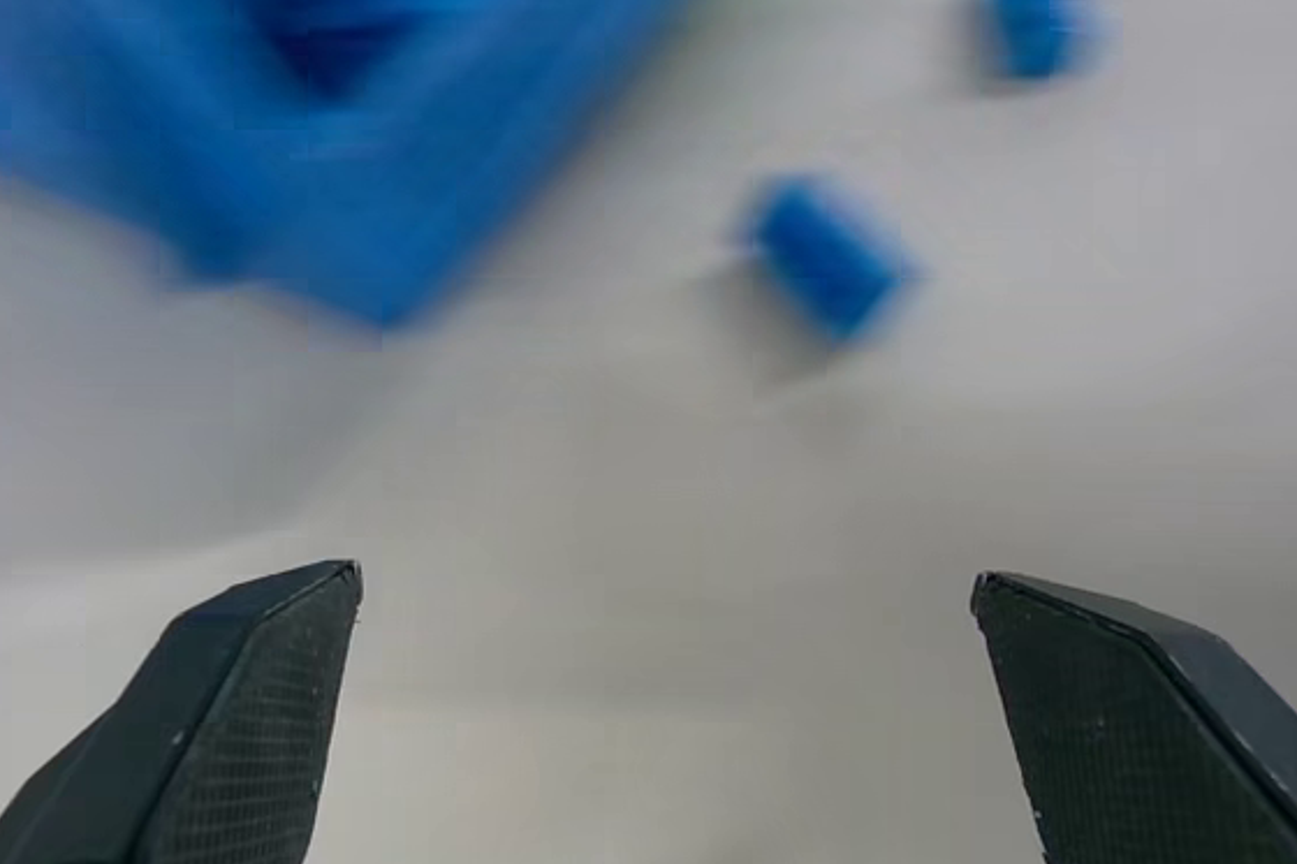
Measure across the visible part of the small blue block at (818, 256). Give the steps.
Physical size ≈ 1.8 cm
Edge pixels: (788, 290), (855, 216)
Apparent size = √((855 - 788)² + (290 - 216)²) = 100 px
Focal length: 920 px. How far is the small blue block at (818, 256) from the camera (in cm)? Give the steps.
Distance from the camera = focal length · physical size / apparent size = 920 · 1.8 / 100 = 16.6 cm
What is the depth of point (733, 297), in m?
0.172
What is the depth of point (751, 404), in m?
0.161
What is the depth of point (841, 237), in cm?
16.6
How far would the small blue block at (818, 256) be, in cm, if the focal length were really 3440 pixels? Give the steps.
Distance from the camera = focal length · physical size / apparent size = 3440 · 1.8 / 100 = 61.9 cm
